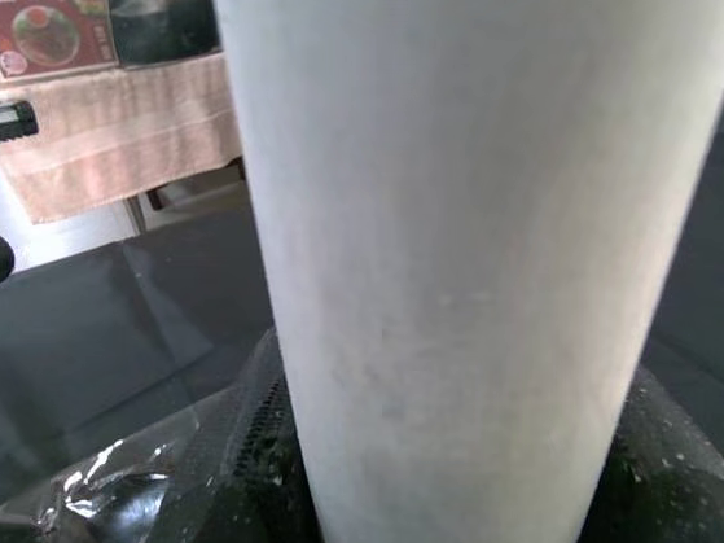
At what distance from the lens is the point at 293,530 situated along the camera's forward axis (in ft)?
0.20

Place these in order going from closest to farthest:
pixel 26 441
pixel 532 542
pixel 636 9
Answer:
pixel 636 9
pixel 532 542
pixel 26 441

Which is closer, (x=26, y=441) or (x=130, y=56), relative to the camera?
(x=26, y=441)

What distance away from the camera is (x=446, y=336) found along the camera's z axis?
0.164 ft

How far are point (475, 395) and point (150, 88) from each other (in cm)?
84.6

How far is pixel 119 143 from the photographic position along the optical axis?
2.574 feet

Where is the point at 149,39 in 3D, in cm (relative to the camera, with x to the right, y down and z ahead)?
(-31.1, -34.0, 77.1)

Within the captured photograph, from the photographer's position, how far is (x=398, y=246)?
1.84 inches

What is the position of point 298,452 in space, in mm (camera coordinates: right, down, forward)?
(-7, 21, 63)

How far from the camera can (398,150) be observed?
4.2 centimetres

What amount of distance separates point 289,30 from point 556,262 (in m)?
0.03

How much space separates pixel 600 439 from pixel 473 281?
0.03 meters

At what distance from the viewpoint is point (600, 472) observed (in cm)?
6.0

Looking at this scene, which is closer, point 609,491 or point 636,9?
point 636,9

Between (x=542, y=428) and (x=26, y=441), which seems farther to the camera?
(x=26, y=441)

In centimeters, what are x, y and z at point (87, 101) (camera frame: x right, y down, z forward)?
(-38.3, -23.7, 73.9)

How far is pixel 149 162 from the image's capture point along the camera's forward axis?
2.701ft

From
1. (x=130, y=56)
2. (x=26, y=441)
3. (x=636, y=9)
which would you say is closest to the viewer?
(x=636, y=9)

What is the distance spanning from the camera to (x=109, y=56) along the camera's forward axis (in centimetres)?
75.4

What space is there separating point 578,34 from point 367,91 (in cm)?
1.6

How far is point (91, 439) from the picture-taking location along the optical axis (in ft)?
0.82

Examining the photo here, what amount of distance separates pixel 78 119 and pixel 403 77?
829mm
